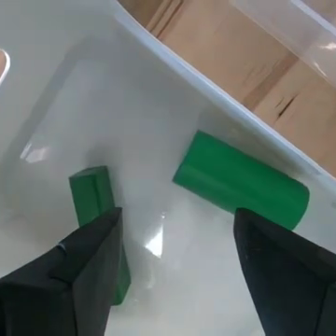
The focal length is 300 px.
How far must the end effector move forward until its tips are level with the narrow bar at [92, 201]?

47 mm.

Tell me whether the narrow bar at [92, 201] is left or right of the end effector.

Left.

